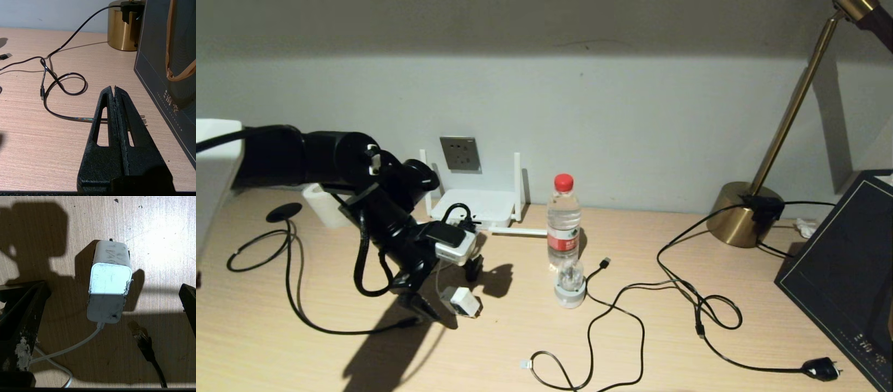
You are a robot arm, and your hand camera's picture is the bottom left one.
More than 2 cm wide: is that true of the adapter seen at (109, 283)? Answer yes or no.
yes
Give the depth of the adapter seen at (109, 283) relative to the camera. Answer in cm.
13 cm from the camera.
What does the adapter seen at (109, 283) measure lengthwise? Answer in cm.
7 cm or so.
